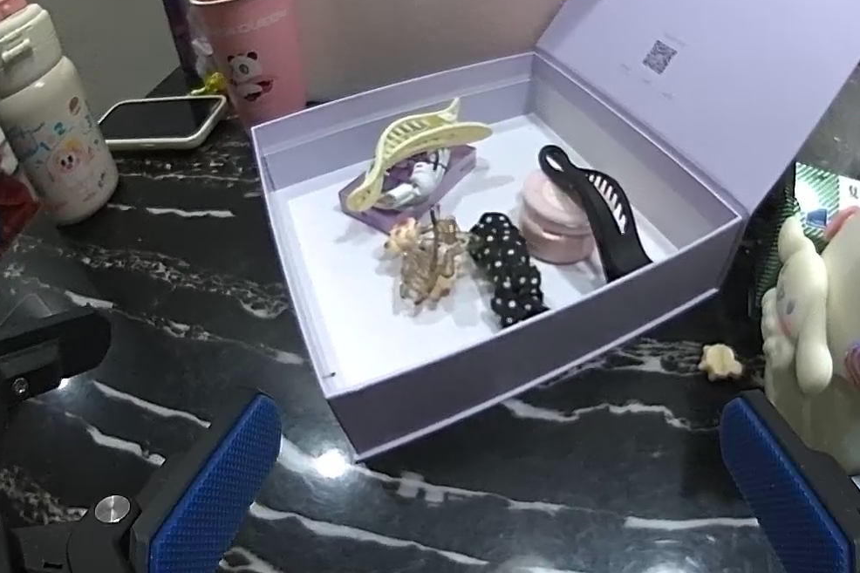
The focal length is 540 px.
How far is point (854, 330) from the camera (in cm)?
16.3
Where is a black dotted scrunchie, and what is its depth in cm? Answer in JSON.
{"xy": [507, 274], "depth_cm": 27.9}
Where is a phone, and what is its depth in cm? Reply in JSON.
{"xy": [162, 119], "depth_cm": 42.5}
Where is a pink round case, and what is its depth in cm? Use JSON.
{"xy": [552, 222], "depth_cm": 30.0}
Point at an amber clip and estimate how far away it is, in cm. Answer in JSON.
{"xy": [424, 262], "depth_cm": 28.7}
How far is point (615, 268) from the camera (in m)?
0.270
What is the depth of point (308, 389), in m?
0.257
